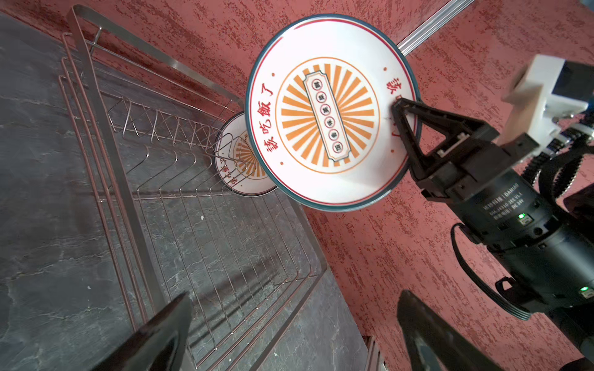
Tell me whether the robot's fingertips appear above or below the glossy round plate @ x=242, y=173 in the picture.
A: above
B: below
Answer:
B
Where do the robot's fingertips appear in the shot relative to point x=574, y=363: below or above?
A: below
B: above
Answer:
B
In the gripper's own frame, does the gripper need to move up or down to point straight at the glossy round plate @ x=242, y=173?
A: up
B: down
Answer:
B
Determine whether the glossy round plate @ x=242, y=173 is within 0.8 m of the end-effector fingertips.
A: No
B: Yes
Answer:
B
